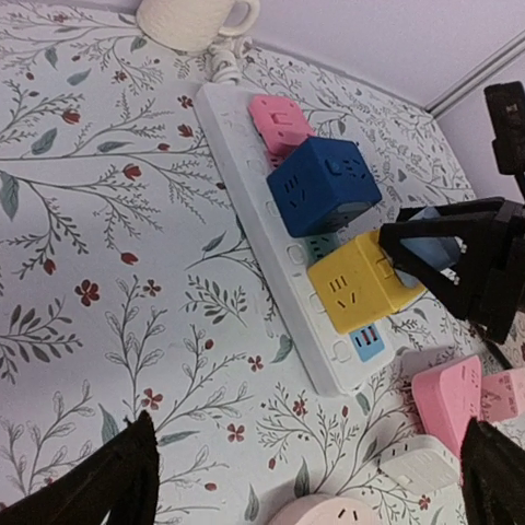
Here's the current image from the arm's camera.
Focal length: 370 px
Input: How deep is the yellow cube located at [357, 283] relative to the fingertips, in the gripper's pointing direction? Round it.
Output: To be level with the yellow cube located at [357, 283], the gripper must still advance 7 in.
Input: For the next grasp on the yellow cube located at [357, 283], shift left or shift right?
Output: To reach the yellow cube located at [357, 283], the hand has to go right.
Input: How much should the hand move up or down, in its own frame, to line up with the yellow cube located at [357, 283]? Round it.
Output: The gripper's vertical error to the yellow cube located at [357, 283], expressed in its own frame, is 2 in down.
